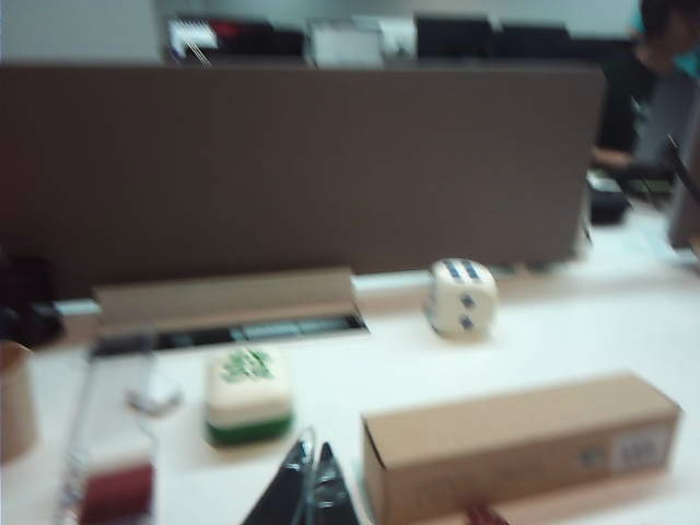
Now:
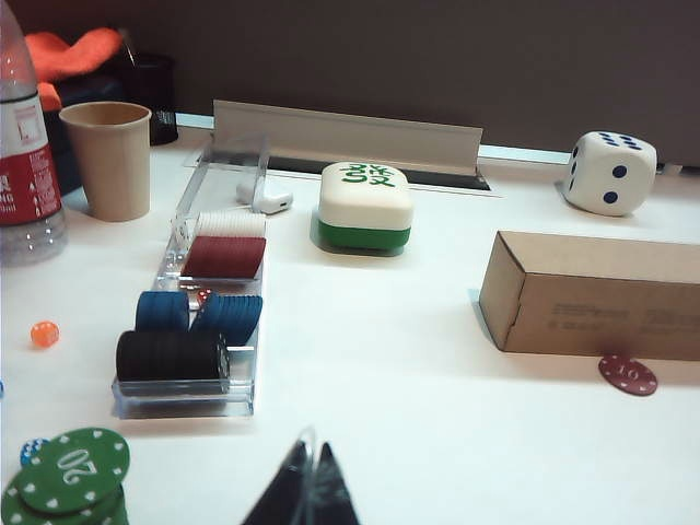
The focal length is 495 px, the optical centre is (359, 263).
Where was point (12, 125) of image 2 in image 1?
out of view
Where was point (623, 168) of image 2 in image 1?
[471, 301]
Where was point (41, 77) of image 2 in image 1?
out of view
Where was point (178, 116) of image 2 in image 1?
[61, 305]
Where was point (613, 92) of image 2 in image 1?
[455, 221]
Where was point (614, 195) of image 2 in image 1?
[468, 322]
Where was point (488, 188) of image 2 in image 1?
[365, 327]
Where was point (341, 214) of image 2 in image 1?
[227, 417]
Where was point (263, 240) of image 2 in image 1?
[149, 471]
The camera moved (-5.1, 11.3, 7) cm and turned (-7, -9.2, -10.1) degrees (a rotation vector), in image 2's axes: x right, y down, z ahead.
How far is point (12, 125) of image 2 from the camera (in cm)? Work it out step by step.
In image 1: out of view, so can't triangulate
Depth ≈ 34.0 cm
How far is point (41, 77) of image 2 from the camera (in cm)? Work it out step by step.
In image 1: out of view, so can't triangulate
Depth ≈ 49.5 cm
